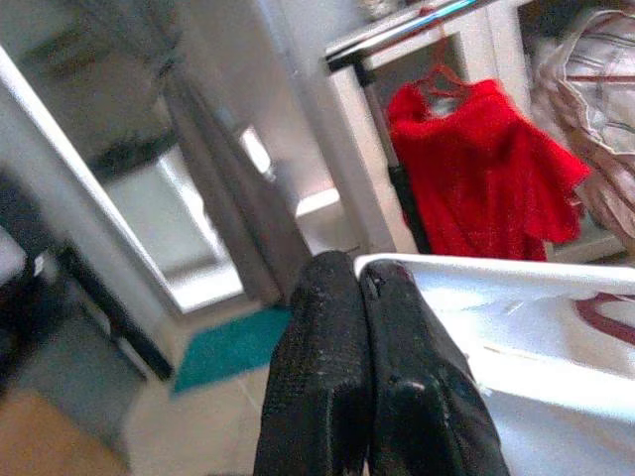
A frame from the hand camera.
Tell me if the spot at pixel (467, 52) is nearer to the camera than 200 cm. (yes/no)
yes
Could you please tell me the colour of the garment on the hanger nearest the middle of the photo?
Red
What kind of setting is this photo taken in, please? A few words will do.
Indoors, in a room
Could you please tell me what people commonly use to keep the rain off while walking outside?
An umbrella
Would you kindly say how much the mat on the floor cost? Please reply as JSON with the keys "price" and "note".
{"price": null, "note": "The photo can't show what the mat cost."}
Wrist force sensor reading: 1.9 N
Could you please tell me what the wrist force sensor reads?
The wrist force sensor reads 1.9 N.
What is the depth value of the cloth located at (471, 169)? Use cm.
48.0 cm
